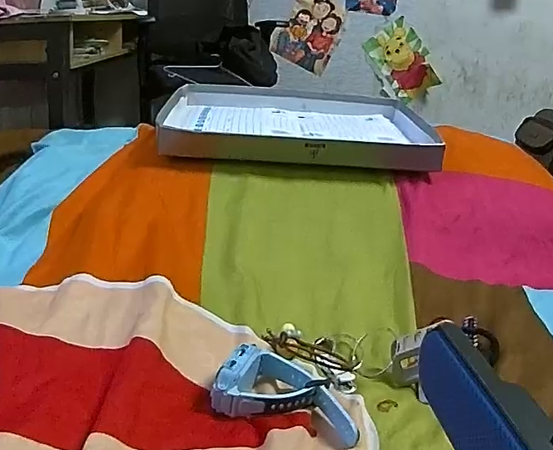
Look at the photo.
The grey tray at 303,153 and the light blue watch at 274,389: which of them is farther from the lens? Answer: The grey tray
Tell me: the spot at pixel 545,70 or the spot at pixel 225,352, which is nearer the camera? Answer: The spot at pixel 225,352
If I'm looking through this camera, how far away is the spot at pixel 194,16? A rough figure will do. Answer: Roughly 79in
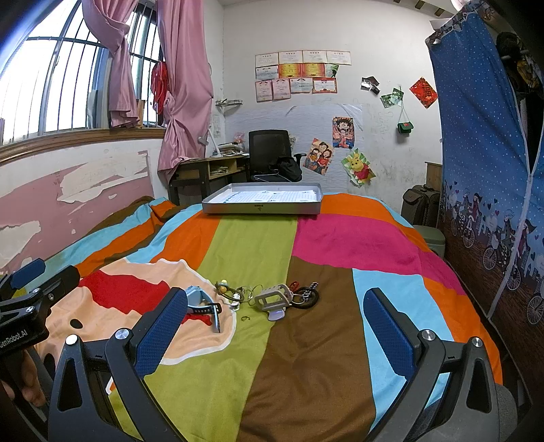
The spot at pixel 243,115 and the grey tray at 262,206: which of them is farther from the lens? Answer: The spot at pixel 243,115
Tell me: the spot at pixel 189,176 or the spot at pixel 384,98, which is nearer the camera? Answer: The spot at pixel 189,176
If I'm looking through this camera, how far away is the spot at pixel 339,178? A rough figure will do. Answer: Roughly 89in
